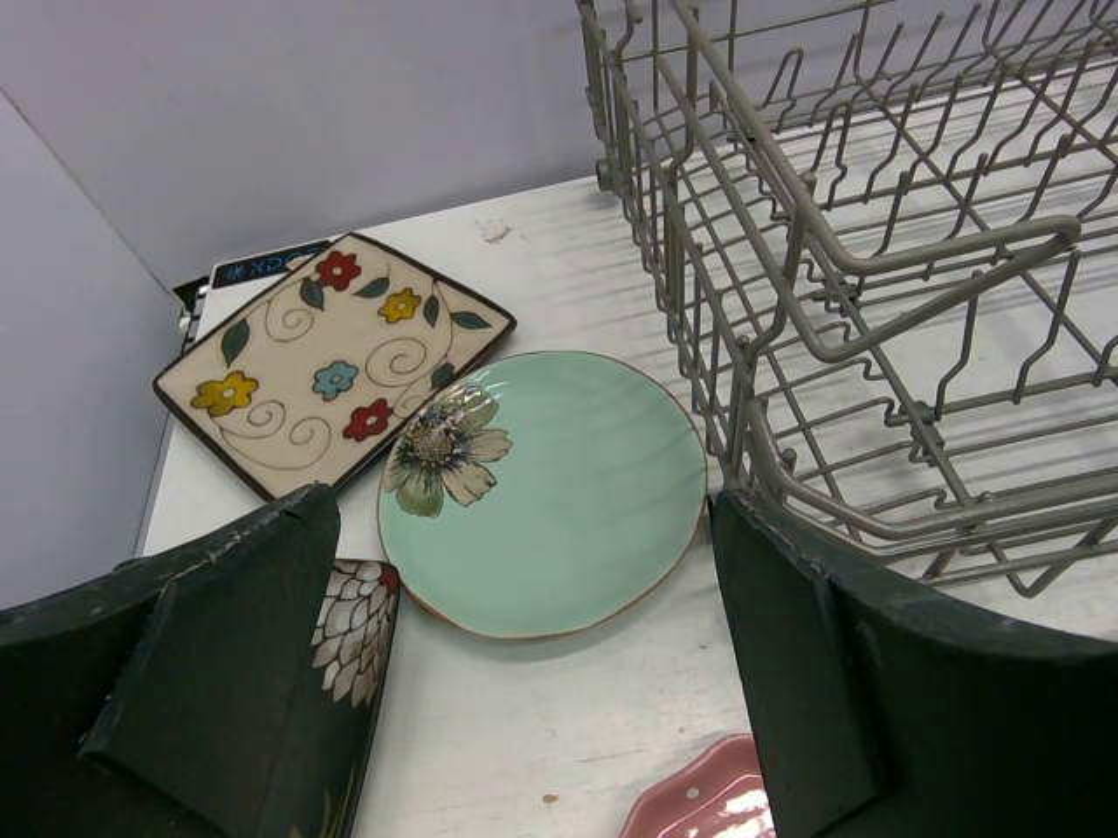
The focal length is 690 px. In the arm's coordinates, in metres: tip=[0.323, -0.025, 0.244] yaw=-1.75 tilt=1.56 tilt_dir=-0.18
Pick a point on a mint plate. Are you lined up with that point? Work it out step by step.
Mint plate: pixel (542, 489)
Spot straight below the gripper: (609, 761)
Gap right in the picture ~ -0.033 m
Gap up in the picture ~ 0.155 m
Picture right, in the arm's axes = (cos(yaw), sin(yaw)) = (cos(-1.75), sin(-1.75)) = (-0.178, -0.984)
Picture up, in the arm's axes = (-sin(yaw), cos(yaw)) = (0.984, -0.178)
Move = gap right * picture right + gap up * picture up = -0.033 * (-0.178, -0.984) + 0.155 * (0.984, -0.178) = (0.158, 0.005) m
Goal = tip + move = (0.323, -0.025) + (0.158, 0.005) = (0.481, -0.020) m
Distance to move = sqrt(0.158**2 + 0.005**2) = 0.158 m
Lined up (within 0.02 m)? 0.158 >= 0.02, so no
